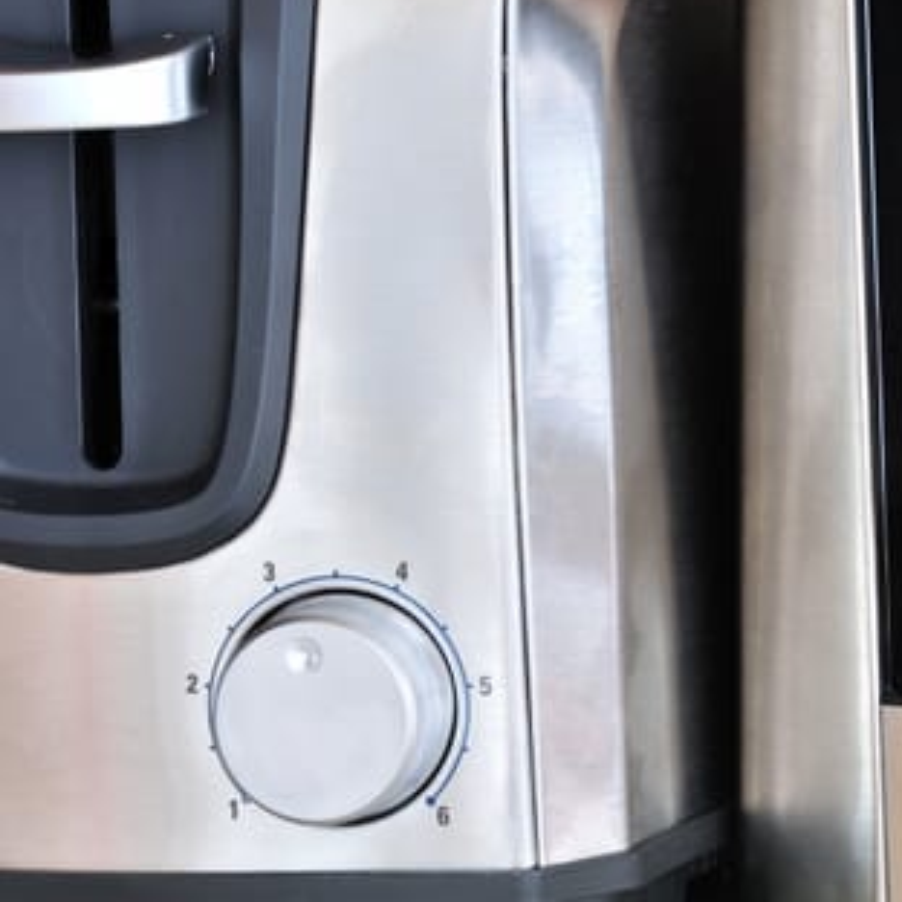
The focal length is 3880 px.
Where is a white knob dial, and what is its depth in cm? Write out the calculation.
Position in the image: (333, 709)
Edge pixels: (218, 750), (449, 669)
Size in the image = √((449 - 218)² + (750 - 669)²) = 245 px
True size ≈ 3.8 cm
Distance = focal length · true size / size in the image = 3880 · 3.8 / 245 = 60.2 cm
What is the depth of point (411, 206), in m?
0.61
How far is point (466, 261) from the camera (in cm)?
60.5
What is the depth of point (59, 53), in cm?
61.6
